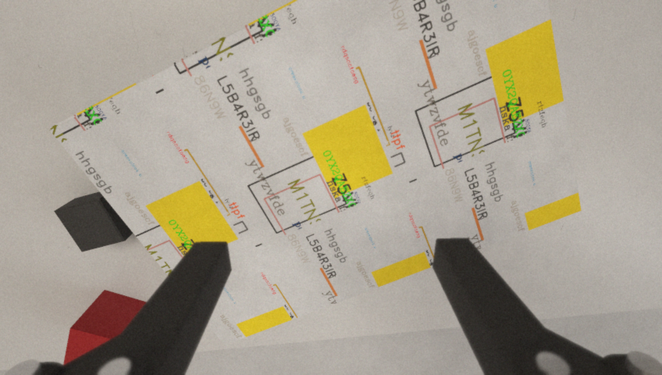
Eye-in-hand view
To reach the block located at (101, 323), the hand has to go left.
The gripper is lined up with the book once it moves 0.4cm right and 0.8cm up.
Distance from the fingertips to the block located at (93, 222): 17.7cm.
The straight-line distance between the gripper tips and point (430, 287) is 18.3cm.
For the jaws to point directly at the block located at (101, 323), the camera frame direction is down.
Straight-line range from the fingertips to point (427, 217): 11.3cm.
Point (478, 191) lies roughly 12.7cm from the fingertips.
